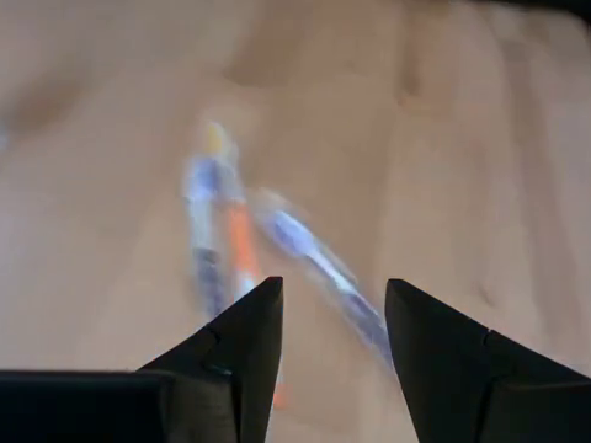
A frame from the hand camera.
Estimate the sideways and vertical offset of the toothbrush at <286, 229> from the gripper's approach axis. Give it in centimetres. You'd move 1.7 centimeters to the left and 3.1 centimeters down.
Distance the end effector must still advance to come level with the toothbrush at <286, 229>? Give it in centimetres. Something like 13.5 centimeters.
